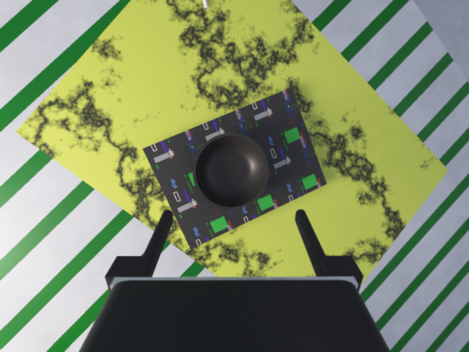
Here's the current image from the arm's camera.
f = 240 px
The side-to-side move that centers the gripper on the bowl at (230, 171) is 4 mm to the left.
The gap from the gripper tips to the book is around 119 mm.
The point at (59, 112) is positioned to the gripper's left.
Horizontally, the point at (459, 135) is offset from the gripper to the right.
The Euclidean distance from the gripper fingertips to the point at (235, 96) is 147 mm.
